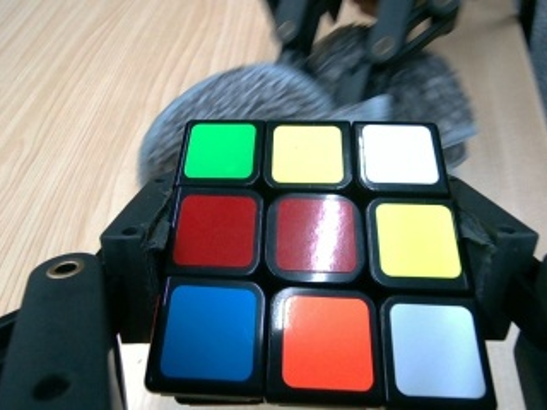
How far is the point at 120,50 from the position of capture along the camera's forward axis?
0.328 m

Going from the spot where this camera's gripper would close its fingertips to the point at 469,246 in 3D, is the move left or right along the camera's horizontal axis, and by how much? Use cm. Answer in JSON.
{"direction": "right", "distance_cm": 2.9}

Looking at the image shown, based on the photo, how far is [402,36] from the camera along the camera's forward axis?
0.390 feet

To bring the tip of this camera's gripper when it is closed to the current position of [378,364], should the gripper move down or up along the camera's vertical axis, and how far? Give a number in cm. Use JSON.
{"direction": "down", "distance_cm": 2.5}

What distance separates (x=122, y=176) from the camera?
24.5 centimetres

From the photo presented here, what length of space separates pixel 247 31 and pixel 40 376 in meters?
0.308

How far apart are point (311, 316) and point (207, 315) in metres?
0.020

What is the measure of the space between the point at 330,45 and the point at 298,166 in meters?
0.081

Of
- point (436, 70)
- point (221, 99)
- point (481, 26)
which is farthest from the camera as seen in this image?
point (481, 26)

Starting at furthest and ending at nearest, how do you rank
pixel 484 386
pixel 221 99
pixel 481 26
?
pixel 481 26 → pixel 221 99 → pixel 484 386

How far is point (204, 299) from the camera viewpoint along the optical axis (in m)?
0.072

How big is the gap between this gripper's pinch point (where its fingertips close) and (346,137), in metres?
0.033

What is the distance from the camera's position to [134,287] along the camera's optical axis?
7.3 centimetres

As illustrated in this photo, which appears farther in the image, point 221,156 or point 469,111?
point 469,111

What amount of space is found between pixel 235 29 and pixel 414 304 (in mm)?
299

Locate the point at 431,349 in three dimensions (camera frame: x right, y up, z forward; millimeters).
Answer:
(27, -25, 63)

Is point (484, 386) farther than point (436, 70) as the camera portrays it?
No

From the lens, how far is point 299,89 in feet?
0.372

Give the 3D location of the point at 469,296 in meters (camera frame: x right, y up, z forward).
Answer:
(0.037, -0.017, 0.069)

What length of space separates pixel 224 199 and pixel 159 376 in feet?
0.121

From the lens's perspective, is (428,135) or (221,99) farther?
(221,99)

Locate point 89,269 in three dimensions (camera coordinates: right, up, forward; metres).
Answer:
(-0.034, -0.012, 0.069)

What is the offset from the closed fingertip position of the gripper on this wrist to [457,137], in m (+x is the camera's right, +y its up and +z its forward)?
(0.058, 0.027, 0.026)

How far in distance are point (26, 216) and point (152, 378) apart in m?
0.227

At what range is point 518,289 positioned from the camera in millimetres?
68

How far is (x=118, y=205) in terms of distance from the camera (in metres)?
0.232

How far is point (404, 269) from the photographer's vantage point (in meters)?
0.072
